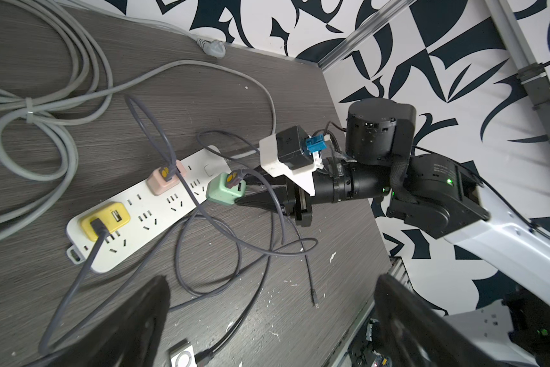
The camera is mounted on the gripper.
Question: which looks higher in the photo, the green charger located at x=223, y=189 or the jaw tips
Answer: the green charger located at x=223, y=189

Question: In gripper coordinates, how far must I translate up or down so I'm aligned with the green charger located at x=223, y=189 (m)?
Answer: down by 0.063

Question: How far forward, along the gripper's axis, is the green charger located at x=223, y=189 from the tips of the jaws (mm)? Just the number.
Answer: 177

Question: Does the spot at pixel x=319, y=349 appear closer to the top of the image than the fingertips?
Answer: no

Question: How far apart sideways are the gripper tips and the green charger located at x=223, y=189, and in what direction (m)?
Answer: left by 0.059

